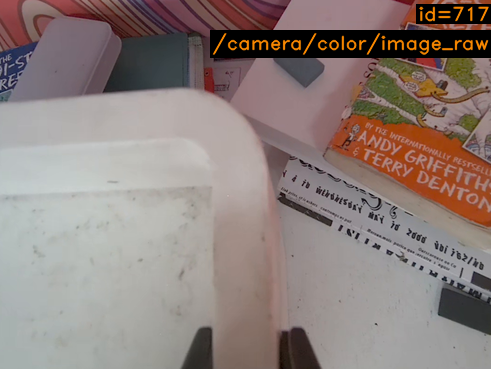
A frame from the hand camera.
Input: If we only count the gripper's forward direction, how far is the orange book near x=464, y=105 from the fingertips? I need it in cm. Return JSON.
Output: {"result_cm": 16.9}
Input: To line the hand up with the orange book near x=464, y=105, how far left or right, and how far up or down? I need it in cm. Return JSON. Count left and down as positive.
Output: {"left_cm": -15.4, "down_cm": -2.1}
